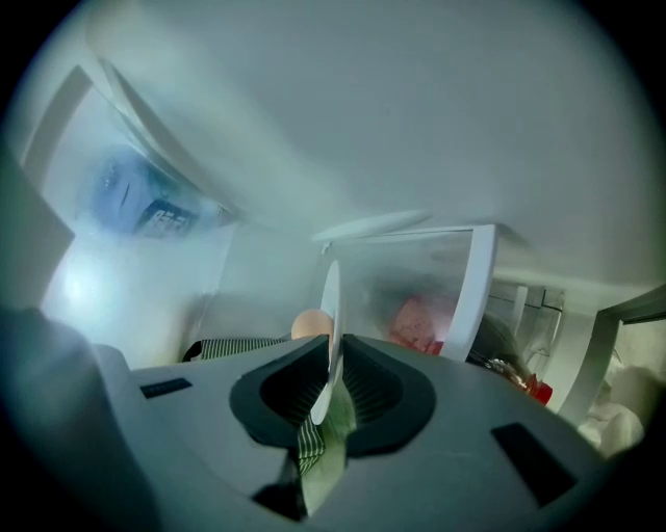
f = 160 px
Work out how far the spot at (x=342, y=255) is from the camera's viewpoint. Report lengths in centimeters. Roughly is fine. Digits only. 28
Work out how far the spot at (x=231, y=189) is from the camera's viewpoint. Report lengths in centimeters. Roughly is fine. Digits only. 14
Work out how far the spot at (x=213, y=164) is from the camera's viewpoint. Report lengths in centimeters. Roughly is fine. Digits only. 9
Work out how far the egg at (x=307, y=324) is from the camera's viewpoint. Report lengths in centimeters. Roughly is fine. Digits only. 14
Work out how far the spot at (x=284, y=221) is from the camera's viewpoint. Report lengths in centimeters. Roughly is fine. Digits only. 26
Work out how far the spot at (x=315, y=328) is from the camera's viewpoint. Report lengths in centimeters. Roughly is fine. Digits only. 14
